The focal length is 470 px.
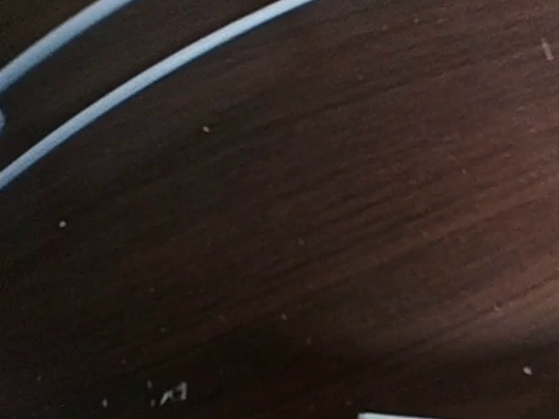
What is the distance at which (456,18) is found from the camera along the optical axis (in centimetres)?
14.6

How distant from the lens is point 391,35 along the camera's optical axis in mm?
144

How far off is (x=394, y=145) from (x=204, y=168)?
55 mm

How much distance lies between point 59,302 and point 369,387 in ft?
0.30

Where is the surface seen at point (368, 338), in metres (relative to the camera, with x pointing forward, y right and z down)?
(0.120, 0.023, 0.034)

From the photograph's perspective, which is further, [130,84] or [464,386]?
[130,84]

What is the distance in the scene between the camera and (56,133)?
132mm

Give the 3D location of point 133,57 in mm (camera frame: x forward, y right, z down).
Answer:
(144, -48, -50)

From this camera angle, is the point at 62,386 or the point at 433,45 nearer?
the point at 62,386

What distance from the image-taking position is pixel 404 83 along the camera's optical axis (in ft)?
0.46

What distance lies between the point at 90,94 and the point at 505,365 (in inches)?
5.94

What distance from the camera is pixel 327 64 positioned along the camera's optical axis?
14.2 cm

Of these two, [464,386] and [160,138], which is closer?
[464,386]

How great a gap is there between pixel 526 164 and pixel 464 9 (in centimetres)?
6.0

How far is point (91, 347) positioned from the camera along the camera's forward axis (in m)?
0.12

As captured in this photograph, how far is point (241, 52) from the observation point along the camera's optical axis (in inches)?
5.66

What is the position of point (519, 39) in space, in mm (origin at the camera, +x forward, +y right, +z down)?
(143, 82, -62)

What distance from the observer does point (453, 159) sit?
0.434 feet

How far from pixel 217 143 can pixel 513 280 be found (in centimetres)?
9.5

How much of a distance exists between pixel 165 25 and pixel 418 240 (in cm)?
10.6

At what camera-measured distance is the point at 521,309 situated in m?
0.12
